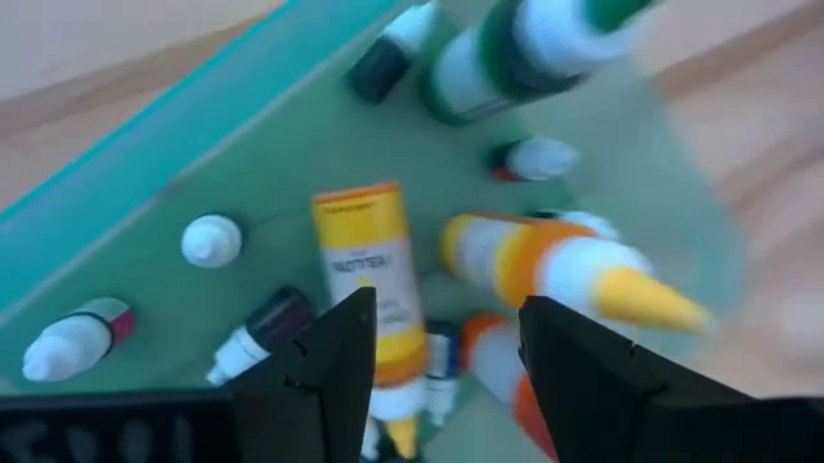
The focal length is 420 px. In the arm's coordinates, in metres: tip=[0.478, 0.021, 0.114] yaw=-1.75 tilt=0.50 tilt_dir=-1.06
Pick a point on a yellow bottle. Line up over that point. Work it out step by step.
Yellow bottle: pixel (358, 214)
Spot straight below the gripper: (383, 278)
Offset right in the picture ~ -0.011 m
Offset up in the picture ~ 0.025 m
Picture right, in the arm's axes = (cos(yaw), sin(yaw)) = (cos(-1.75), sin(-1.75)) = (-0.178, -0.984)
Picture up, in the arm's axes = (-sin(yaw), cos(yaw)) = (0.984, -0.178)
Move = offset right * picture right + offset up * picture up = -0.011 * (-0.178, -0.984) + 0.025 * (0.984, -0.178) = (0.027, 0.006) m
Target = tip + move = (0.478, 0.021) + (0.027, 0.006) = (0.505, 0.027) m
Length of the move = sqrt(0.027**2 + 0.006**2) = 0.028 m
Lined up already (within 0.02 m)? 0.028 >= 0.02, so no
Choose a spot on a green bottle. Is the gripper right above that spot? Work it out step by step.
Green bottle: pixel (531, 52)
Spot straight below the gripper: (383, 278)
Offset right in the picture ~ 0.023 m
Offset up in the picture ~ 0.069 m
Picture right, in the arm's axes = (cos(yaw), sin(yaw)) = (cos(-1.75), sin(-1.75)) = (-0.178, -0.984)
Picture up, in the arm's axes = (-sin(yaw), cos(yaw)) = (0.984, -0.178)
Move = offset right * picture right + offset up * picture up = 0.023 * (-0.178, -0.984) + 0.069 * (0.984, -0.178) = (0.064, -0.035) m
Target = tip + move = (0.478, 0.021) + (0.064, -0.035) = (0.542, -0.014) m
Length of the move = sqrt(0.064**2 + (-0.035)**2) = 0.073 m
Lined up (within 0.02 m)? 0.073 >= 0.02, so no
